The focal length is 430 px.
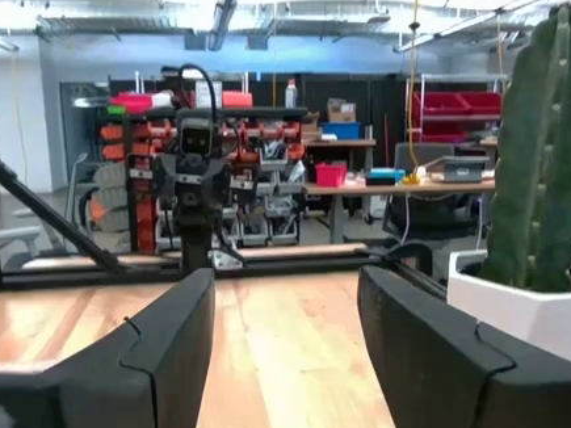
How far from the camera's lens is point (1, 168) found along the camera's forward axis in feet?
2.116

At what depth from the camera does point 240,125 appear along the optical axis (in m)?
2.255

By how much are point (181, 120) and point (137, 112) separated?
1933 millimetres

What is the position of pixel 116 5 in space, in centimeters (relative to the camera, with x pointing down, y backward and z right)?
(-235.3, -459.3, -191.9)

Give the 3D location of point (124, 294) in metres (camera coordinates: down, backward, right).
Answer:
(0.134, -0.679, -0.268)

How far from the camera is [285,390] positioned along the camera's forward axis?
43.9cm

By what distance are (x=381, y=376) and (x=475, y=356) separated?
0.033 m

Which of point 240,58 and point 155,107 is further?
point 240,58

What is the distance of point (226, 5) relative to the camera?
460.5 cm

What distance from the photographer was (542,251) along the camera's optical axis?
37.1cm

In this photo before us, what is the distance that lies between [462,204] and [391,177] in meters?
0.873

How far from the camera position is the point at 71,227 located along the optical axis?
688 millimetres

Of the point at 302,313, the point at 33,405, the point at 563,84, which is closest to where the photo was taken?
the point at 33,405

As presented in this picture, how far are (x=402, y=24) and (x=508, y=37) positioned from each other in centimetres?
137.6

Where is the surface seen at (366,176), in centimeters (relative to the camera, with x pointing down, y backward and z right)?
(-23.3, -270.6, 49.7)

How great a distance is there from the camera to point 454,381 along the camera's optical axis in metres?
0.067

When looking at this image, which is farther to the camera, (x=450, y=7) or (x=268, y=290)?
(x=450, y=7)

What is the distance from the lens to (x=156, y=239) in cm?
232.9

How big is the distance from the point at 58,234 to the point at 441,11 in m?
5.511

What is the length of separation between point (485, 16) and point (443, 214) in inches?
130.57

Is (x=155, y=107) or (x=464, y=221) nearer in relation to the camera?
(x=155, y=107)

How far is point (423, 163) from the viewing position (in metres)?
3.085

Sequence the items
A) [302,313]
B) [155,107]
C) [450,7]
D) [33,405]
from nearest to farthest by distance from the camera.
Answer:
[33,405] < [302,313] < [155,107] < [450,7]
